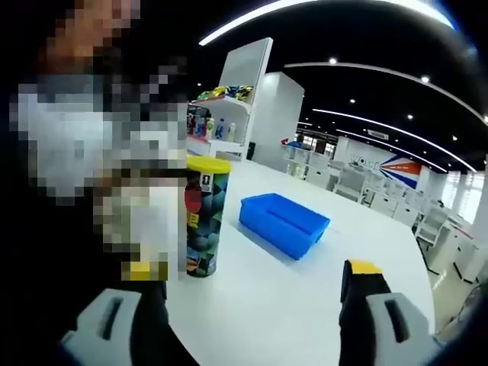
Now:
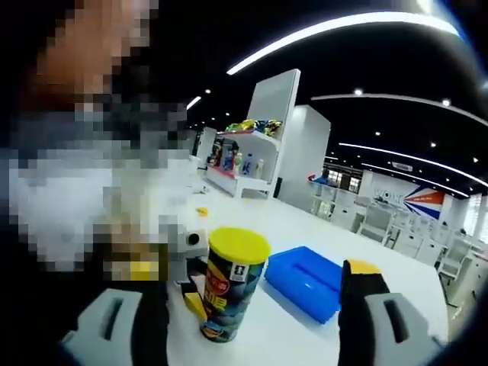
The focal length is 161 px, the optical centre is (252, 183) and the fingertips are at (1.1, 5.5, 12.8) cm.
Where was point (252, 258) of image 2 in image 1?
[215, 167]
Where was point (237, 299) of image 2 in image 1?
[208, 214]
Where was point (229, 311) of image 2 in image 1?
[202, 230]
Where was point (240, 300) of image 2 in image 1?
[211, 217]
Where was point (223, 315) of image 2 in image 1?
[197, 235]
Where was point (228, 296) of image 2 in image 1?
[200, 212]
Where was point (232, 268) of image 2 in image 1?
[200, 178]
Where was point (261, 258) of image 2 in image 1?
[224, 169]
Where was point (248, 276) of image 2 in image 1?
[214, 186]
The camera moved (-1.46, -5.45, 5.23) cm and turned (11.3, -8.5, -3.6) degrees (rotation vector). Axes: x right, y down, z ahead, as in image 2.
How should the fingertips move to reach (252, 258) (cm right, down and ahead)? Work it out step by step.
Match in image 1: (215, 167)
Lens distortion: too large to triangulate
Depth by eye ≈ 14.2 cm
Right of the camera ≈ -0.1 cm
Down from the camera ≈ 7.2 cm
Offset = (right, down, depth) − fingertips = (-0.1, 7.2, 14.2) − (1.1, 5.5, 12.8) = (-1.2, 1.7, 1.4) cm
Between the fingers? maybe
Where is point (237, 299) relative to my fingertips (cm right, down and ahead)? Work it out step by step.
Match in image 1: (208, 214)
Lens distortion: too large to triangulate
Depth by eye ≈ 14.8 cm
Right of the camera ≈ -1.7 cm
Down from the camera ≈ 13.2 cm
Offset = (right, down, depth) − fingertips = (-1.7, 13.2, 14.8) − (1.1, 5.5, 12.8) = (-2.8, 7.7, 2.0) cm
Between the fingers? no
